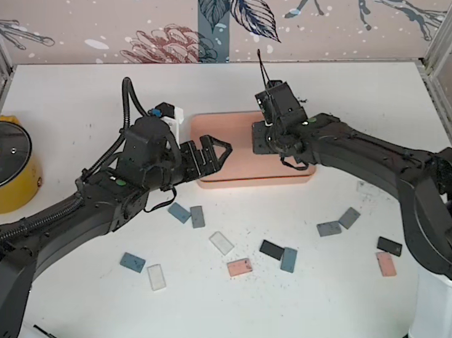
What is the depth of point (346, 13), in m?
1.157
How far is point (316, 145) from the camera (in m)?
0.683
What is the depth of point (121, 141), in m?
0.687
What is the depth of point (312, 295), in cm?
85.2
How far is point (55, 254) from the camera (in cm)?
51.9
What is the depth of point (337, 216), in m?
0.939
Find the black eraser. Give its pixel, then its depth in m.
(268, 248), 0.901 m
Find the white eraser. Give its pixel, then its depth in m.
(225, 246), 0.901 m
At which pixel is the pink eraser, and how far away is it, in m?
(242, 266), 0.870 m
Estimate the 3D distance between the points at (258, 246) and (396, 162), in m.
0.414
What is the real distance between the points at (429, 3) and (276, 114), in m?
0.635
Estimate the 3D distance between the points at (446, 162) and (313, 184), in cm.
46.5
